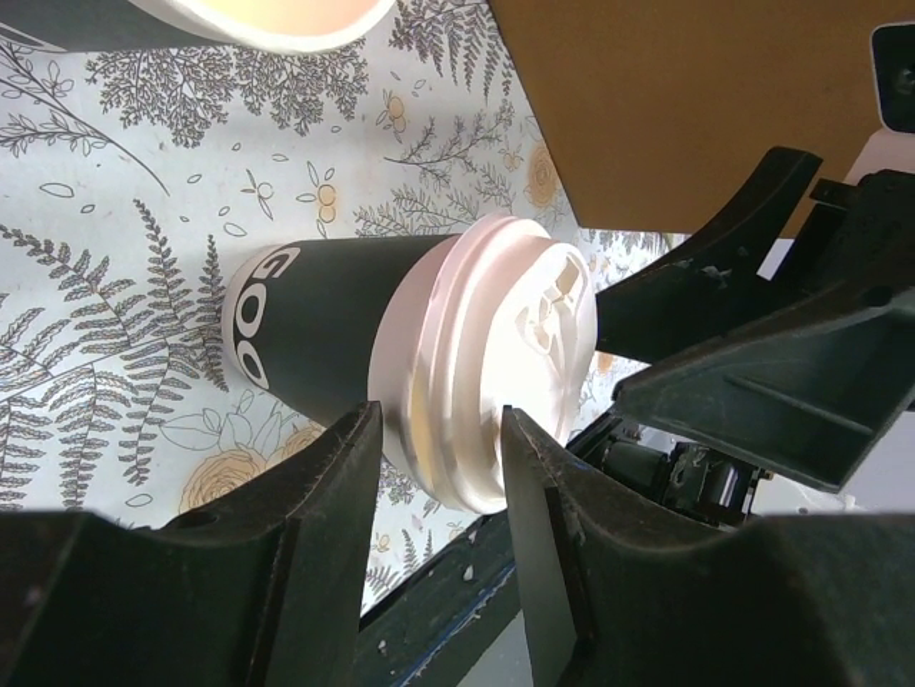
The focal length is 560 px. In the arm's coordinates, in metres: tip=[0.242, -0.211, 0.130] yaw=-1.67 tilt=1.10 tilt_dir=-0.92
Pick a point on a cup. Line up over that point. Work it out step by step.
Cup: at (449, 329)
Going straight down, the gripper lands at: (441, 416)
Offset right in the image ≈ -0.003 m
Offset up in the image ≈ 0.025 m
Image right, in the arm's axes = (cos(yaw), sin(yaw)) = (cos(-1.67), sin(-1.67)) = (-0.099, -0.995)
Image up, in the arm's axes = (-sin(yaw), cos(yaw)) = (0.995, -0.099)
Move = offset right × image right + offset up × image up = -0.003 × (-0.099, -0.995) + 0.025 × (0.995, -0.099) = (0.025, 0.001) m
Target = tip + move = (0.242, -0.211) + (0.025, 0.001) = (0.267, -0.210) m
Distance to move = √(0.025² + 0.001²) = 0.025 m
Lined up already (within 0.02 m)? 0.025 ≥ 0.02, so no
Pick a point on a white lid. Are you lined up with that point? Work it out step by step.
White lid: at (488, 329)
Going straight down, the gripper lands at: (441, 416)
Offset right in the image ≈ 0.003 m
Offset up in the image ≈ 0.024 m
Image right, in the arm's axes = (cos(yaw), sin(yaw)) = (cos(-1.67), sin(-1.67)) = (-0.099, -0.995)
Image up, in the arm's axes = (-sin(yaw), cos(yaw)) = (0.995, -0.099)
Move = offset right × image right + offset up × image up = 0.003 × (-0.099, -0.995) + 0.024 × (0.995, -0.099) = (0.024, -0.005) m
Target = tip + move = (0.242, -0.211) + (0.024, -0.005) = (0.266, -0.216) m
Distance to move = √(0.024² + (-0.005)²) = 0.025 m
Lined up (within 0.02 m)? 0.025 ≥ 0.02, so no
